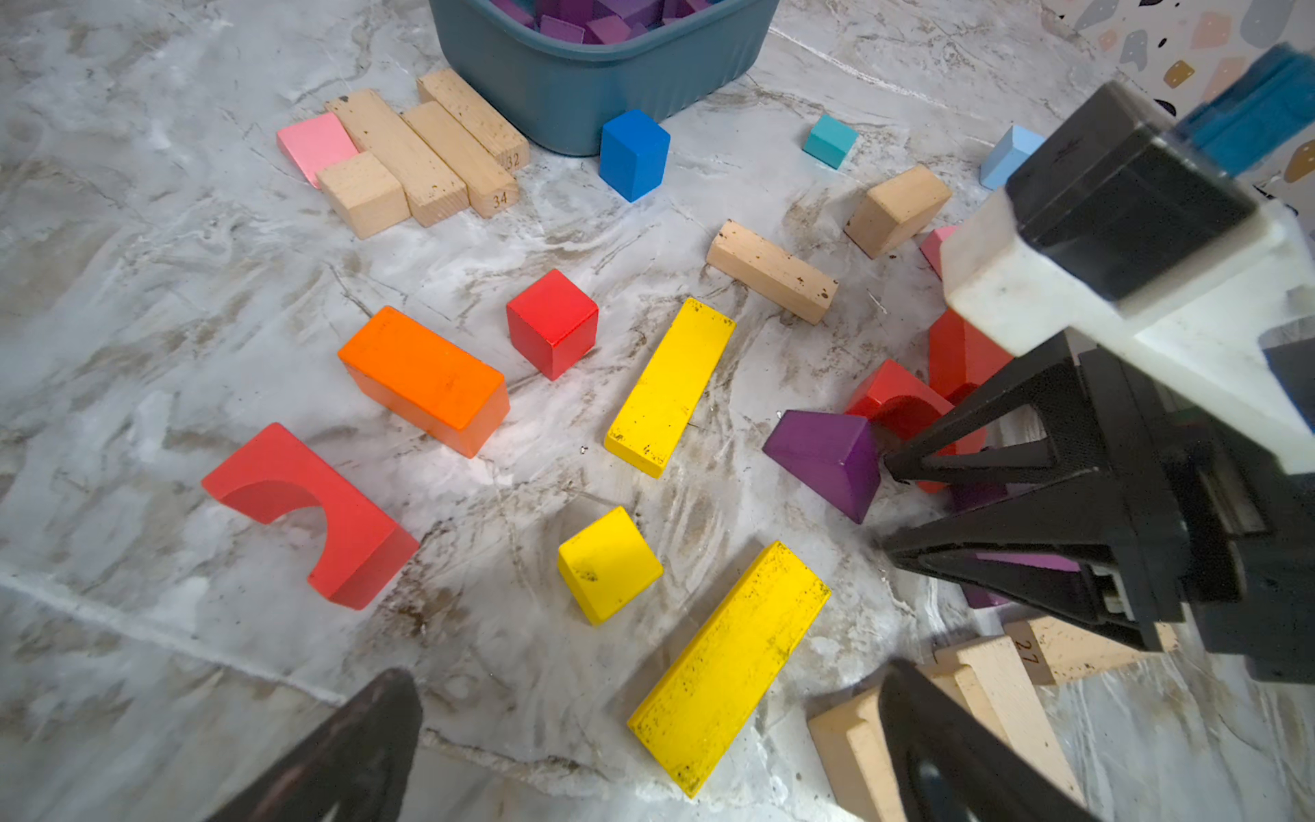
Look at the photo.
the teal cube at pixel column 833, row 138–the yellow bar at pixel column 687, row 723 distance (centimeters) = 34.3
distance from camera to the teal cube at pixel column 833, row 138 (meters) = 0.319
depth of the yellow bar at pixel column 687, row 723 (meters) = 0.157
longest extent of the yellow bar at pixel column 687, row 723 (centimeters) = 8.6
